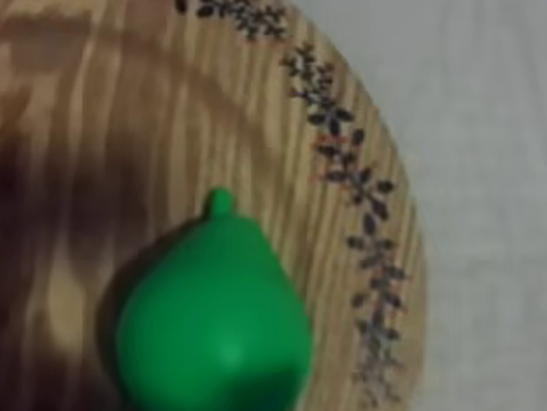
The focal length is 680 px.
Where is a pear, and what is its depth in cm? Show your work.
Location: (213, 327)
Endpoints: (148, 272), (299, 395)
Size in the image = √((299 − 148)² + (395 − 272)²) = 195 px
Actual size ≈ 6.6 cm
Depth = focal length × actual size / size in the image = 680 × 6.6 / 195 = 23.0 cm
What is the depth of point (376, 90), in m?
0.29
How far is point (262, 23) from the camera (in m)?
0.28
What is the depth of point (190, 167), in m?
0.27
